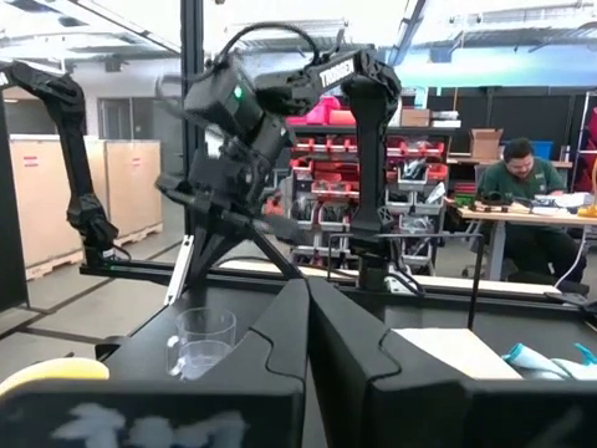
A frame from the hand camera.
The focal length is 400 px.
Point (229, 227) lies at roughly 452 millimeters from the camera.
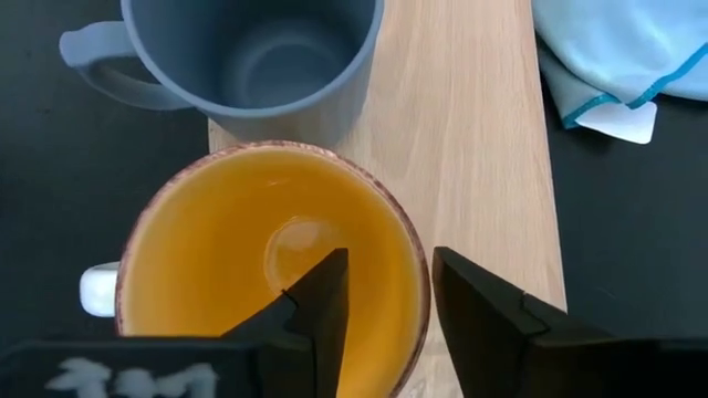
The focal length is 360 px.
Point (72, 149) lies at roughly 240 millimeters from the camera.
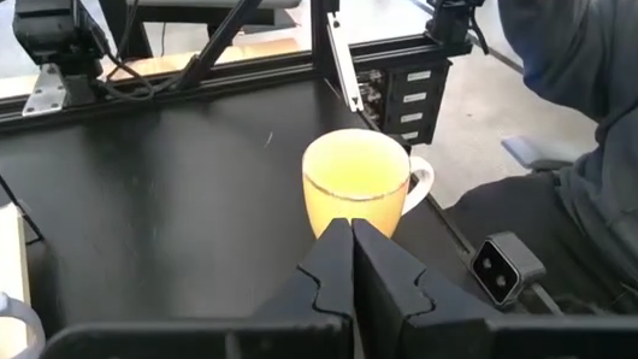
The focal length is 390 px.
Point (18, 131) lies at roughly 522 millimeters from the camera.
